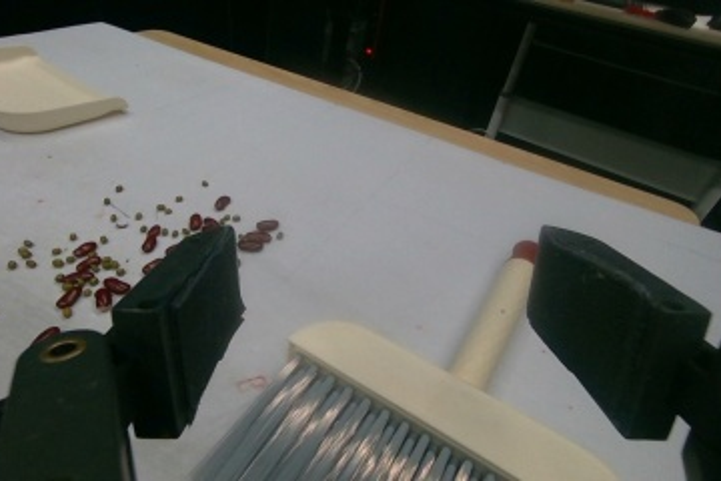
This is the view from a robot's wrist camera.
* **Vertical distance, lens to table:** 7.5 in.
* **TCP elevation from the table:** 4.6 in.
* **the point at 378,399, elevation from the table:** 0.7 in.
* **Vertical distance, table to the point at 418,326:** 0.0 in.
